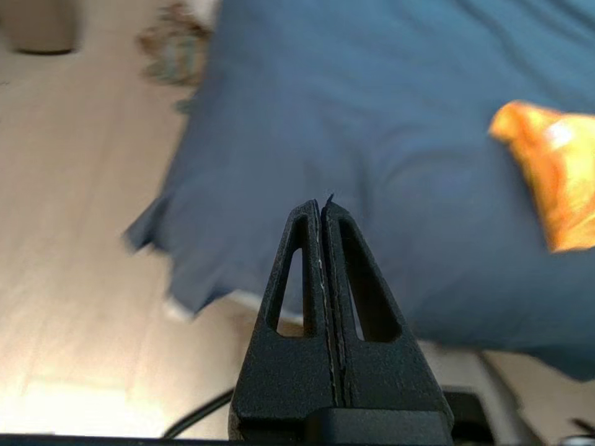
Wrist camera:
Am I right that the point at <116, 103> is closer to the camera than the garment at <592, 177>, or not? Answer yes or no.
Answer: no
